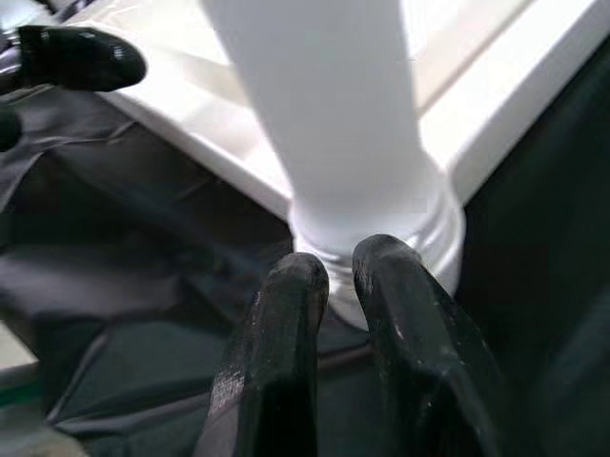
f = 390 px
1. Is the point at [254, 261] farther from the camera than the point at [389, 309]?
Yes
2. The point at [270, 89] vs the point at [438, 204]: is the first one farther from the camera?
No
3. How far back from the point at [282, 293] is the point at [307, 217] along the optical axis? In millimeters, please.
Just about 36 millimeters.
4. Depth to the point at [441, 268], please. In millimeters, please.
Depth: 110 millimeters.
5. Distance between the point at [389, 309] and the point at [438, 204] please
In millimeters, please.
Estimated: 48 millimeters.
